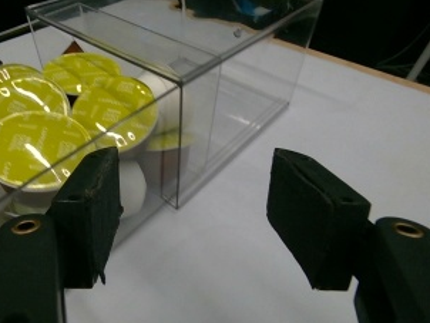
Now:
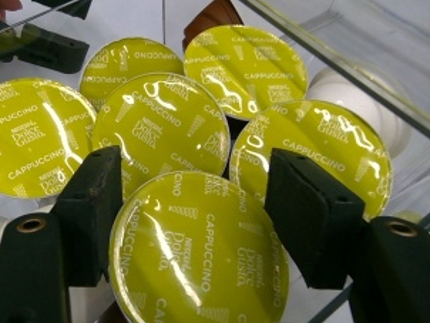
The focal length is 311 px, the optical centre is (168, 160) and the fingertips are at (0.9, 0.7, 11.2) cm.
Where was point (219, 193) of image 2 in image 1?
[54, 119]
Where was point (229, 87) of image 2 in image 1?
[70, 80]
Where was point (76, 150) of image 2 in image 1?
out of view
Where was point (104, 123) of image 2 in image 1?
out of view
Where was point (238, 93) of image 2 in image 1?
[75, 83]
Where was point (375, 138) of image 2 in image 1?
[146, 88]
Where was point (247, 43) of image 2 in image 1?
[83, 60]
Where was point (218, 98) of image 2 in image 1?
[61, 85]
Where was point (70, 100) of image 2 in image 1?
out of view
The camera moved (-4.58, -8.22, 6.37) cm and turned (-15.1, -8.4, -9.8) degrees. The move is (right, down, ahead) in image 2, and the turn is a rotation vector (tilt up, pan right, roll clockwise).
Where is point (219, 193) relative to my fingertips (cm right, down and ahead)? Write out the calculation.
In image 1: (54, 119)
Lens distortion: small
Without the rotation = (54, 119) rotated by (15.1, 8.4, 9.8) degrees = (113, 18)
Shift in y = 18 - 193 = -175 px
Pixels from centre = 18 - 160 = -142 px
Depth = (focal length * move down - pixels from centre * move ahead) / shift = (311 * (-8.22) - (-142) * 6.37) / (-175) = (-2556.42 - (-904.54)) / (-175) = -1651.88 / (-175) = 9.4 cm
Right of the camera = (x - centre x) * depth / focal length = (219 - 168) * 9.4 / 311 = 1.5 cm
Down from the camera = (y - centre y) * depth / focal length = (193 - 160) * 9.4 / 311 = 1.0 cm
Offset = (right, down, depth) - fingertips = (1.5, 1.0, 9.4) - (0.9, 0.7, 11.2) = (0.6, 0.3, -1.8) cm
Between the fingers? yes
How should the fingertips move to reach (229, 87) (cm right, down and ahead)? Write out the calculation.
In image 1: (70, 80)
Lens distortion: small
Without the rotation = (70, 80) rotated by (15.1, 8.4, 9.8) degrees = (133, -25)
Shift in y = -25 - 87 = -112 px
Pixels from centre = -25 - 160 = -185 px
Depth = (focal length * move down - pixels from centre * move ahead) / shift = (311 * (-8.22) - (-185) * 6.37) / (-112) = (-2556.42 - (-1178.45)) / (-112) = -1377.97 / (-112) = 12.3 cm
Right of the camera = (x - centre x) * depth / focal length = (229 - 168) * 12.3 / 311 = 2.4 cm
Down from the camera = (y - centre y) * depth / focal length = (87 - 160) * 12.3 / 311 = -2.9 cm
Offset = (right, down, depth) - fingertips = (2.4, -2.9, 12.3) - (0.9, 0.7, 11.2) = (1.5, -3.6, 1.1) cm
Between the fingers? no
